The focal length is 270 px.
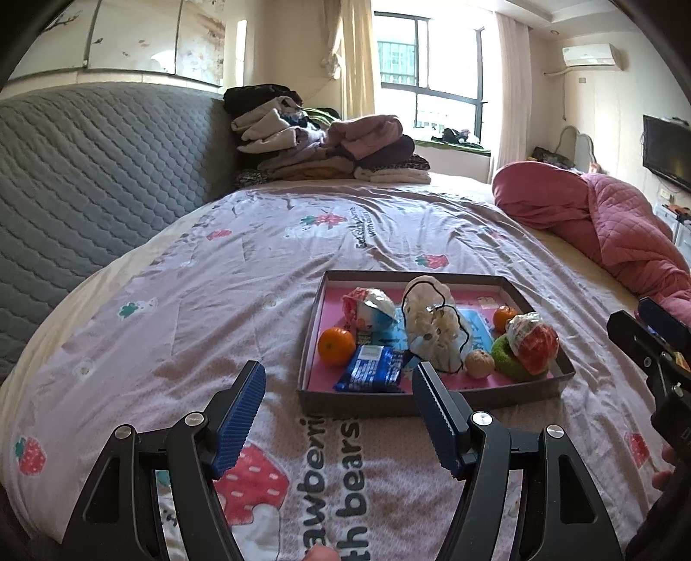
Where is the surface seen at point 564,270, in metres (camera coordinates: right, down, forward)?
(0.480, -0.054, 0.423)

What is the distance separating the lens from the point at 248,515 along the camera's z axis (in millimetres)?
136

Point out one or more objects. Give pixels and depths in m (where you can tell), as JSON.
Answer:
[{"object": "wrapped snack", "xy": [369, 307], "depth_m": 0.293}, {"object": "tray", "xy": [367, 401], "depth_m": 0.212}, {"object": "black cord", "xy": [466, 330]}, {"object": "bedsheet", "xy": [216, 294], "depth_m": 0.380}, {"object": "orange", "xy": [336, 345], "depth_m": 0.258}, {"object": "blue snack packet", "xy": [372, 374], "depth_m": 0.232}]

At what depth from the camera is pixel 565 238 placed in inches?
25.23

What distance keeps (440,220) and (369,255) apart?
28.6 centimetres

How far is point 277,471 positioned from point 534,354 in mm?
260

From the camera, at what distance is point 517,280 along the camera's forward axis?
430 mm

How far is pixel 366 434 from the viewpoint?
0.21 m

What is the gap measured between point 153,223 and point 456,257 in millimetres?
845

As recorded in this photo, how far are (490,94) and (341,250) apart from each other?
136.61 inches

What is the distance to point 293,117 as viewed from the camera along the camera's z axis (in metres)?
1.16

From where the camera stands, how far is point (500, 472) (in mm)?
48

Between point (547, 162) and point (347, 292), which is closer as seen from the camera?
point (347, 292)

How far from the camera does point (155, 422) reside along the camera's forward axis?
18.7 centimetres

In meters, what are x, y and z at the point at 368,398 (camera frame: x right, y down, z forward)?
(0.023, 0.085, 0.209)

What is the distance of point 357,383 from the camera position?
22.7 centimetres

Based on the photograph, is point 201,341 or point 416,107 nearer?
point 201,341

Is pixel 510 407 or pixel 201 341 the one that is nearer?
pixel 510 407
